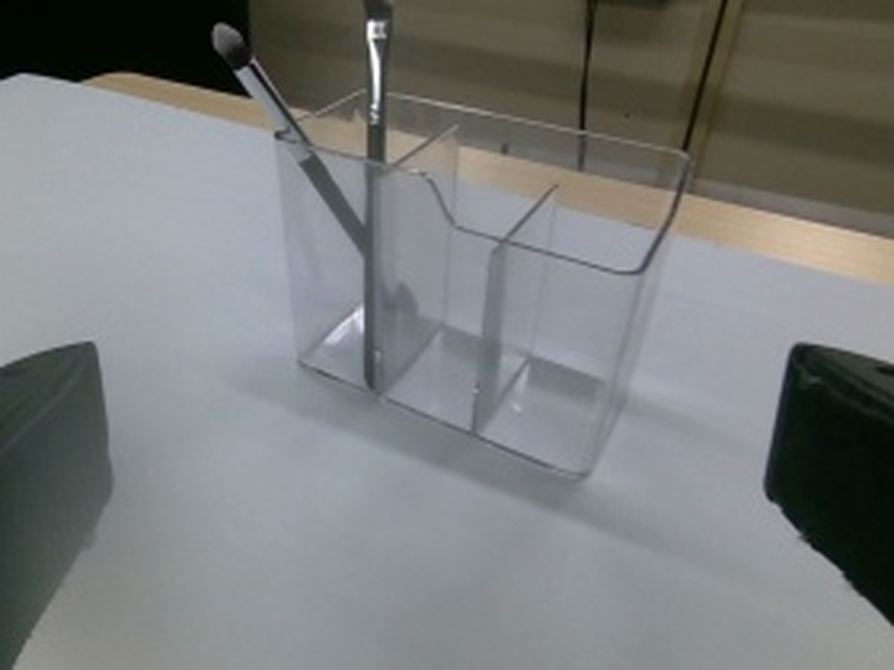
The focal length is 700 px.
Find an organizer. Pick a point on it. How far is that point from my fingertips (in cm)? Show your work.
Where the fingertips would meet: pixel (430, 361), depth ~ 11.2 cm
Organizer: pixel (477, 247), depth ~ 21.1 cm
Forward = object depth - fingertip depth = 21.1 - 11.2 = 9.9 cm
Right of the fingertips ~ 2.2 cm
Down from the fingertips ~ -2.9 cm
Total distance = sqrt(forward**2 + right**2 + down**2) = sqrt(9.9**2 + 2.2**2 + (-2.9)**2) = 10.5 cm
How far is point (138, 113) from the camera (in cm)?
53.3
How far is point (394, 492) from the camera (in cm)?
23.8
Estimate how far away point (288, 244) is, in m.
0.26
